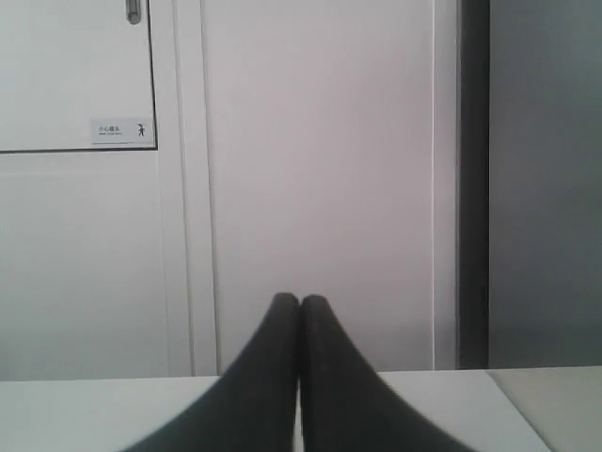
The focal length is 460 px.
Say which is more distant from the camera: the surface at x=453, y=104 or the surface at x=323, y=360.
The surface at x=453, y=104
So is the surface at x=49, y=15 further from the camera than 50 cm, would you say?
Yes
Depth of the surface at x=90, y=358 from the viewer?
About 122 cm
